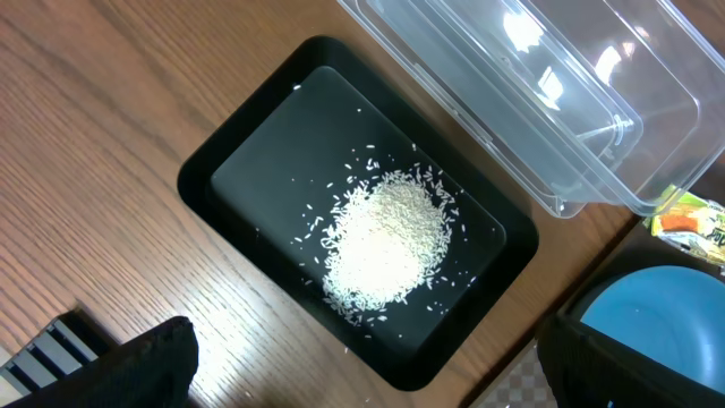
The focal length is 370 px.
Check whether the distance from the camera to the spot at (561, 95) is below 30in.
Yes
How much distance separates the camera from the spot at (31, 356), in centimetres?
Somewhere near 30.4cm.
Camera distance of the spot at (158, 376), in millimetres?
The spot at (158, 376) sits about 79mm away.
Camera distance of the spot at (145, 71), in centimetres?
Approximately 33.6cm.
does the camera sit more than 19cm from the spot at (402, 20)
Yes
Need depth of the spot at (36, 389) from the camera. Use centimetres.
Estimated at 30.4cm.
